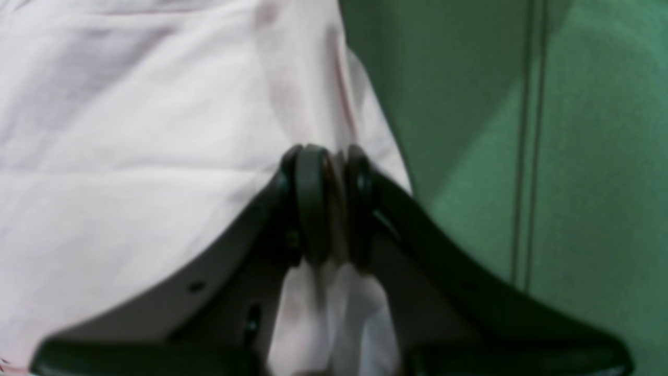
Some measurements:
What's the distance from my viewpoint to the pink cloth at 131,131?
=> The pink cloth at 131,131 sits 4.9 inches from the camera.
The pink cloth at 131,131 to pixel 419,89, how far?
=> As the crow flies, the pink cloth at 131,131 to pixel 419,89 is 5.0 inches.
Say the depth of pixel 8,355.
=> Pixel 8,355 has a depth from the camera of 4.3 inches.
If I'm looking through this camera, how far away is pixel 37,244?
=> Seen from the camera, pixel 37,244 lies at a depth of 4.5 inches.
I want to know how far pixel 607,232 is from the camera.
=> The distance between the lens and pixel 607,232 is 4.4 inches.
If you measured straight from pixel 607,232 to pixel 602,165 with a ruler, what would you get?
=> A straight line from pixel 607,232 to pixel 602,165 would be 1.1 inches long.
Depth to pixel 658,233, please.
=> The distance between the lens and pixel 658,233 is 4.4 inches.
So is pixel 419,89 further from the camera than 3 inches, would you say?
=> Yep.
